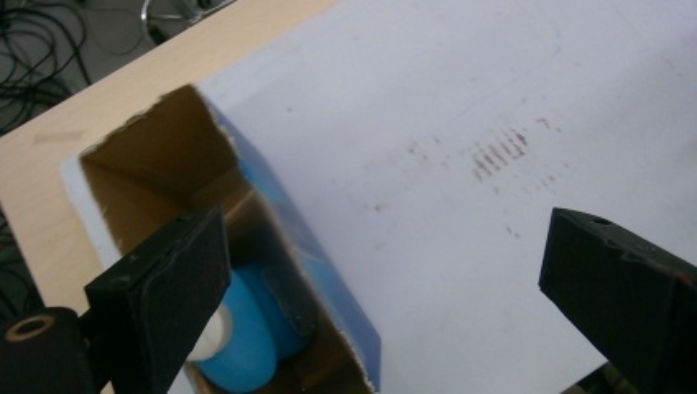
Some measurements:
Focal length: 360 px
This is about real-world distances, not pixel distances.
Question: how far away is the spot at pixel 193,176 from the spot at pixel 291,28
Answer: 0.218 m

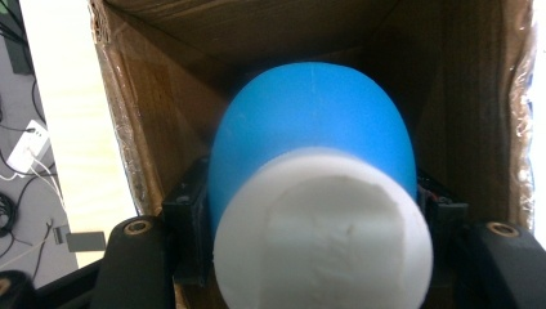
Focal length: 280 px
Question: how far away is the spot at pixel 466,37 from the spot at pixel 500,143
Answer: 0.032 m

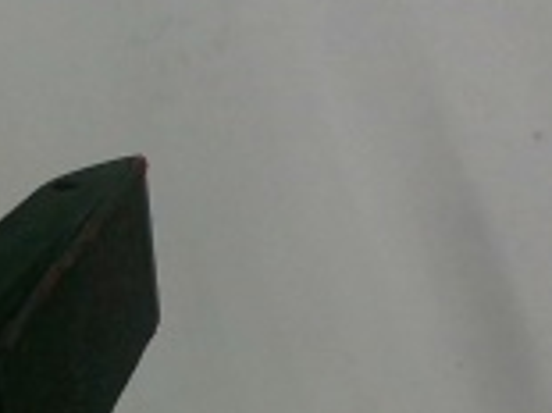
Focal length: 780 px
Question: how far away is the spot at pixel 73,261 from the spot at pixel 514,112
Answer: 0.165 m

